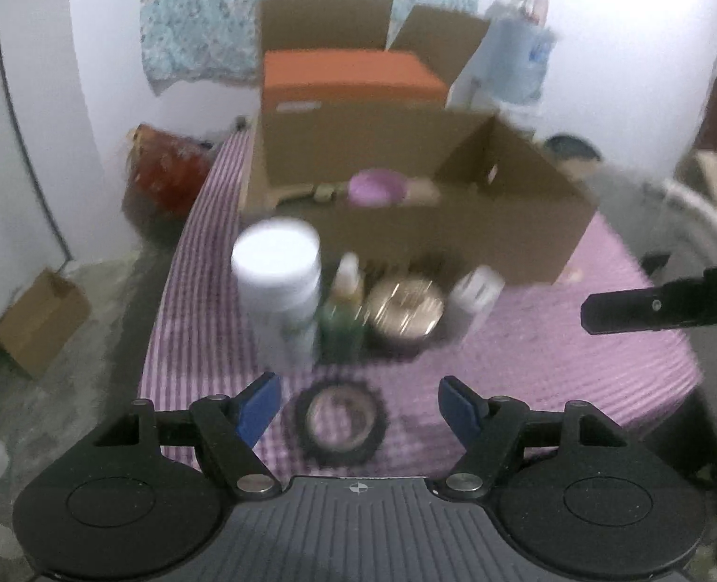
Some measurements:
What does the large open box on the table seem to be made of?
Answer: It seems to be made of cardboard.
Of the pink bowl at pixel (375,188) and the green bottle at pixel (342,304), which sits deeper in the scene? Use a full sentence.
Answer: For the pink bowl at pixel (375,188) versus the green bottle at pixel (342,304), the deeper object is the pink bowl.
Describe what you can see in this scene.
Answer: A table with a pink and white patterned cloth holds an open box, a white container, a small green bottle, a round gold-topped item and a dark ring-shaped object. A black gripper with blue pads is in the foreground. Behind the table are pale walls, some patterned fabric and a large bluish water bottle.
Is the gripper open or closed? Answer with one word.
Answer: Open
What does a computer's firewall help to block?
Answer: Unwanted network traffic
